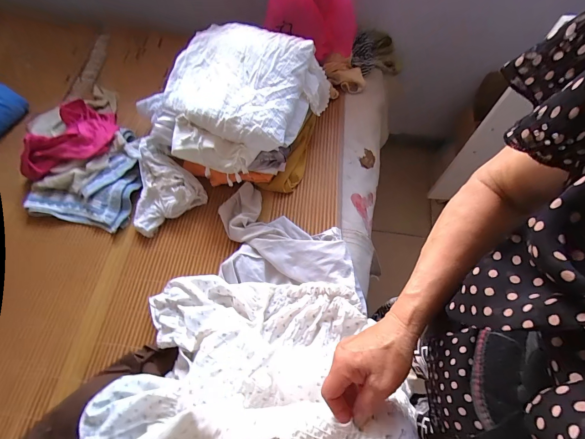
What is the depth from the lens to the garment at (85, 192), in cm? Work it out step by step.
Edge pixels: (25, 209), (136, 138)
Physical size across the view ≈ 31.1 cm
Size in the image = √((136 − 25)² + (209 − 138)²) = 132 px
Focal length ≈ 300 px
Distance from the camera = focal length × physical size ÷ size in the image = 300 × 31.1 ÷ 132 = 70.7 cm
